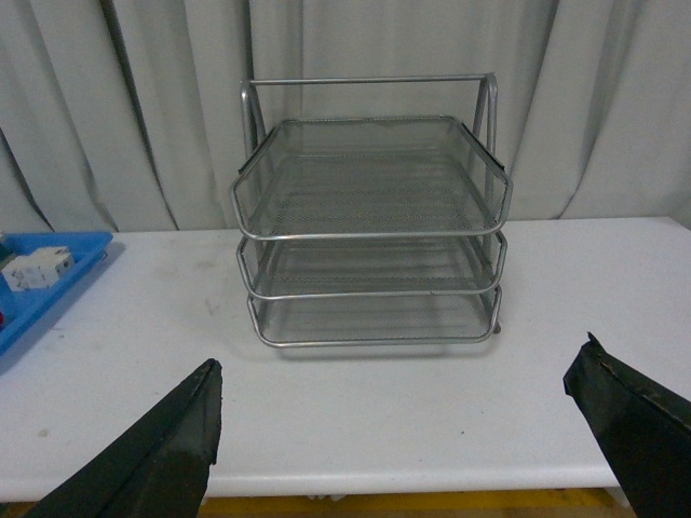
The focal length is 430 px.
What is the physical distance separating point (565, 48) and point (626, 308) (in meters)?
0.363

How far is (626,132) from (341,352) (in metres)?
0.546

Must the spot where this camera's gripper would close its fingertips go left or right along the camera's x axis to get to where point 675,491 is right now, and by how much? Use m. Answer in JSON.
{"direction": "right", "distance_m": 0.049}

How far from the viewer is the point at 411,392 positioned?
1.450 ft

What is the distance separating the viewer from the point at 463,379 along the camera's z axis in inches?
17.95

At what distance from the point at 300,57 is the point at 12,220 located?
1.883ft

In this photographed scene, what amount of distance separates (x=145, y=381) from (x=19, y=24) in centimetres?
50.2

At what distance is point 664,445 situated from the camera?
0.074 m

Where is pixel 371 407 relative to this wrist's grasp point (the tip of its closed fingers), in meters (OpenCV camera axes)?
(0.018, 0.120, 0.327)

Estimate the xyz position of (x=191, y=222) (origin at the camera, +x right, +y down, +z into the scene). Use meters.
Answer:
(-0.272, -0.073, 0.756)

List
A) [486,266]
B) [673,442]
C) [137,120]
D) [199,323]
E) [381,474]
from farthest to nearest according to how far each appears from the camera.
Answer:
[137,120] > [199,323] > [486,266] > [381,474] > [673,442]

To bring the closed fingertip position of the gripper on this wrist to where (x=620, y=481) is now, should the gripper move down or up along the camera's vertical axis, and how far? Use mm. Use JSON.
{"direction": "down", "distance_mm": 22}

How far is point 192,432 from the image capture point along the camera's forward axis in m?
0.083

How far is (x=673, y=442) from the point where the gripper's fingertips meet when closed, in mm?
56

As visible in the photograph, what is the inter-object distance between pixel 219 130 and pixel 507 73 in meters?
0.433

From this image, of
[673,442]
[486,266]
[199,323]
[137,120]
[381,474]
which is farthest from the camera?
[137,120]

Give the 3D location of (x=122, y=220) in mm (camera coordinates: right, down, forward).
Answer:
(-390, -76, 747)

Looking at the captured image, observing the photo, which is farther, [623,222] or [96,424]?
[623,222]

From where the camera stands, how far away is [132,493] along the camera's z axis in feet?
0.212

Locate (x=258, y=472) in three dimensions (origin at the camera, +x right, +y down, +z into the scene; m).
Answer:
(-0.076, 0.181, 0.371)

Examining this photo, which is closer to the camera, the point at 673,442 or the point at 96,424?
the point at 673,442

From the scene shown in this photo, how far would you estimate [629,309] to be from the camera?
1.802ft

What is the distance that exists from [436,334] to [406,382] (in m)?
0.086

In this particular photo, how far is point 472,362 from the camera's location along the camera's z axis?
47.8cm

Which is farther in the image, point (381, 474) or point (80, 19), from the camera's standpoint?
point (80, 19)

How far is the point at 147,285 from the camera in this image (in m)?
0.631

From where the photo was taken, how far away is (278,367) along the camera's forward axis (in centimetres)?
48.1
